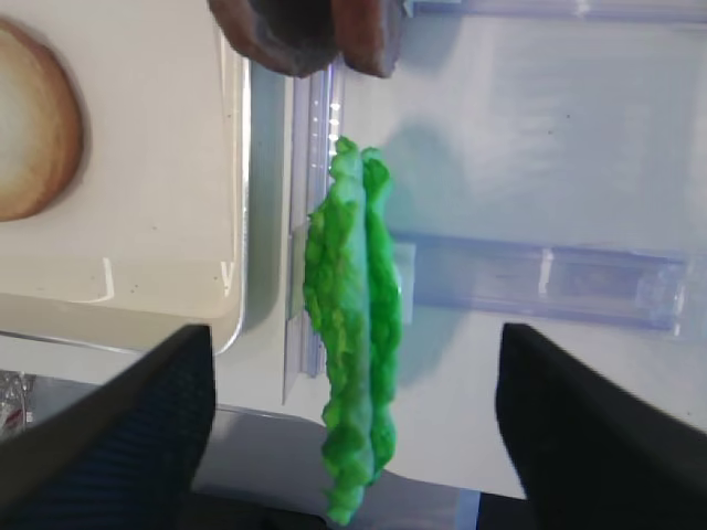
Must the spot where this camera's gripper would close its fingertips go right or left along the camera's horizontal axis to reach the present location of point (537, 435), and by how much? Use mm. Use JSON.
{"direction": "right", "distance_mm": 34}

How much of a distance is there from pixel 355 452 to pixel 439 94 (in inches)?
5.84

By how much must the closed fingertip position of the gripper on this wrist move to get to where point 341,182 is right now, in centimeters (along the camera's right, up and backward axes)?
(-0.3, 4.3, -2.1)

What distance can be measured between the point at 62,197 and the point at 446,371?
0.667ft

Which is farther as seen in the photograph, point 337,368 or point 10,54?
point 10,54

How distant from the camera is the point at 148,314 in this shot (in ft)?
0.89

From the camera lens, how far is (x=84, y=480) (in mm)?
67

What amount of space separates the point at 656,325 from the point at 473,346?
0.258 ft

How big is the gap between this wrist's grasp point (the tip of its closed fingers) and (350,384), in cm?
2.6

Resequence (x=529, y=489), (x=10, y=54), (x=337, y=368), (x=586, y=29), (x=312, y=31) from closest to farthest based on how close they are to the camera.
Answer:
(x=529, y=489)
(x=337, y=368)
(x=312, y=31)
(x=586, y=29)
(x=10, y=54)

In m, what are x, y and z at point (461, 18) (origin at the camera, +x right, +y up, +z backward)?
(0.042, 0.092, -0.217)

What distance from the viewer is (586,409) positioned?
0.08 meters

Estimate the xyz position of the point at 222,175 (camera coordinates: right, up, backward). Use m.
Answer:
(-0.062, 0.034, -0.249)

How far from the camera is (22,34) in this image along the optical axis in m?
0.24

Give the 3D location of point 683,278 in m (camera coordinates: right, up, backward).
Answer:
(0.138, -0.013, -0.230)

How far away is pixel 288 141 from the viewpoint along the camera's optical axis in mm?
241

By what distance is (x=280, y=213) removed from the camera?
0.25 meters

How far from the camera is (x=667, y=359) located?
240mm

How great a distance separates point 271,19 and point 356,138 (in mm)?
87

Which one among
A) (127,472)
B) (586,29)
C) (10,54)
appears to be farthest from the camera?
(10,54)

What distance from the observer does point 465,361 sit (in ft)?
0.84

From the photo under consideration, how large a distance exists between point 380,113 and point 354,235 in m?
0.11

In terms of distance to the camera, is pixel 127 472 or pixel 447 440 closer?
pixel 127 472

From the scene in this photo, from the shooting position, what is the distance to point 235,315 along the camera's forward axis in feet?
0.82

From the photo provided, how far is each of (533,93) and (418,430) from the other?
0.17 metres

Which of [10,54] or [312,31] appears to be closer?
[312,31]

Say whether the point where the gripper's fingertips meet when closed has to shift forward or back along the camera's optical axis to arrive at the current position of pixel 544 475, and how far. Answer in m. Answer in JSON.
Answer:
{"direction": "back", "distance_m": 0.025}
